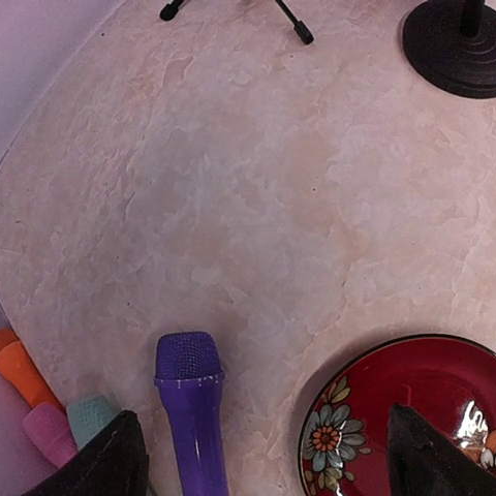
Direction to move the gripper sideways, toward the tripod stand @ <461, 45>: right.
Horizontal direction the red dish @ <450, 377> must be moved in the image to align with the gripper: left.
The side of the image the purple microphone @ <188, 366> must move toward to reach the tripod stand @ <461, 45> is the right.
